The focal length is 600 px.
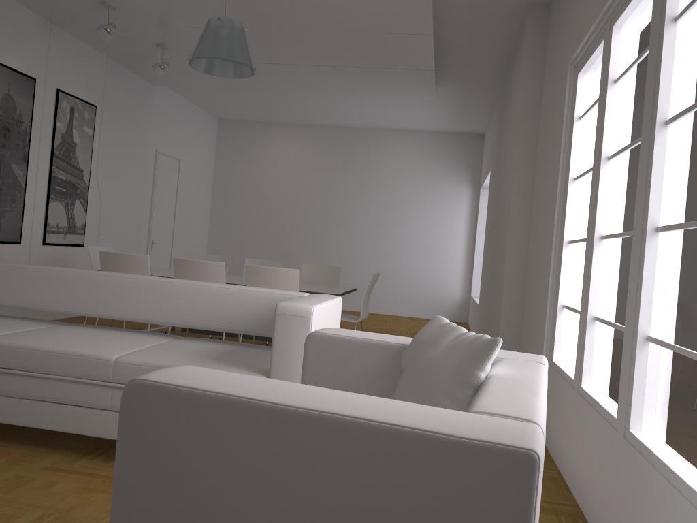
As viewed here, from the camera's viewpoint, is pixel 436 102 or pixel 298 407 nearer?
pixel 298 407

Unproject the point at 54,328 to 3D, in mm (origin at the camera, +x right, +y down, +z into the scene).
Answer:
(-1677, 454, 3438)

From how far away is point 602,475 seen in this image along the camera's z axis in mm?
2548

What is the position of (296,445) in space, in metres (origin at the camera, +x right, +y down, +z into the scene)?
(-0.09, 0.34, 1.04)

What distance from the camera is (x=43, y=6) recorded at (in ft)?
20.2

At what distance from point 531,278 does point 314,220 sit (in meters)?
6.97

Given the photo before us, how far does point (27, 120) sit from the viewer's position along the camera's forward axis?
637cm

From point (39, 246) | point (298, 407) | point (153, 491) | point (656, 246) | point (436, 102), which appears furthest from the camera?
point (436, 102)

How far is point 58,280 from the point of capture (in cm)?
361

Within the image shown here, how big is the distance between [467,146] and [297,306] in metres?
9.07

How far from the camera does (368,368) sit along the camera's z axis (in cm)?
195

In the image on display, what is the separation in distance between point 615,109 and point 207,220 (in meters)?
9.76

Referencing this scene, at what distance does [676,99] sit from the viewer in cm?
222

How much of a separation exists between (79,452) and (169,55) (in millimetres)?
5652

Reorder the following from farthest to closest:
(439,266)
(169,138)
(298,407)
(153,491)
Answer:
(439,266)
(169,138)
(153,491)
(298,407)

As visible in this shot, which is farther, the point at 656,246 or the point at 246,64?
the point at 246,64

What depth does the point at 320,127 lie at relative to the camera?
1165 cm

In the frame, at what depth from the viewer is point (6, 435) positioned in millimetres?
3140

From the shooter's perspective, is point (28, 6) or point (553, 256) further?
point (28, 6)

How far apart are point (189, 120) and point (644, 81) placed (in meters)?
9.17

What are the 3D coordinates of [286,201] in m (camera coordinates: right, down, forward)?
(-1.21, -0.91, 11.72)

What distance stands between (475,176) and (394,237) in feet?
6.16

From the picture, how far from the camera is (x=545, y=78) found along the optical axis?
526cm
